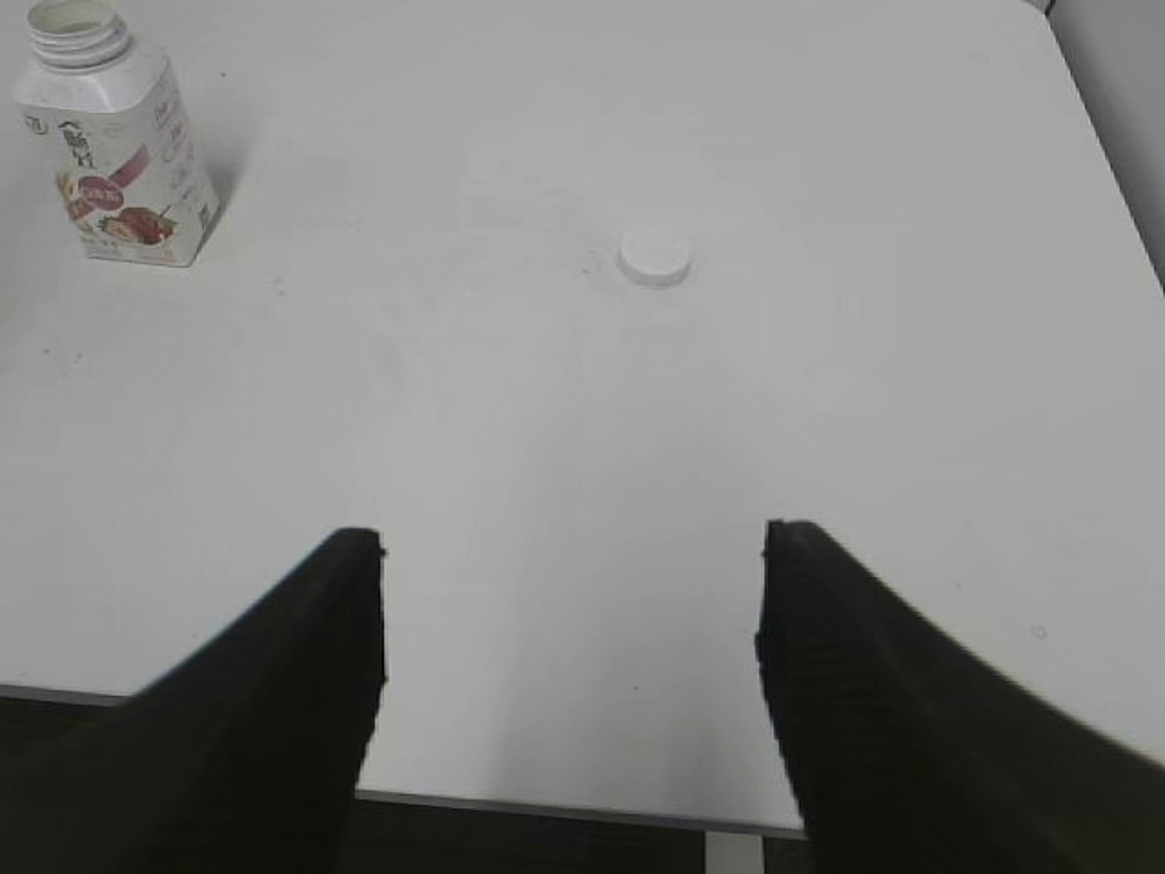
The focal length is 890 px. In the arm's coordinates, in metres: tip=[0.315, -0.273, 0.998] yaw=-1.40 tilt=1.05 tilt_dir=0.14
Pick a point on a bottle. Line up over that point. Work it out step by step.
Bottle: at (95, 91)
Spot straight below the gripper: (527, 868)
Offset right in the picture ≈ -0.193 m
Offset up in the picture ≈ 0.284 m
Picture right, in the arm's axes = (cos(yaw), sin(yaw)) = (cos(-1.40), sin(-1.40)) = (0.170, -0.985)
Picture up, in the arm's axes = (-sin(yaw), cos(yaw)) = (0.985, 0.170)
Move = offset right × picture right + offset up × picture up = -0.193 × (0.170, -0.985) + 0.284 × (0.985, 0.170) = (0.247, 0.238) m
Goal = tip + move = (0.315, -0.273) + (0.247, 0.238) = (0.562, -0.035) m
Length of the move = √(0.247² + 0.238²) = 0.343 m
Lined up before the move (within 0.02 m)? 0.343 ≥ 0.02, so no
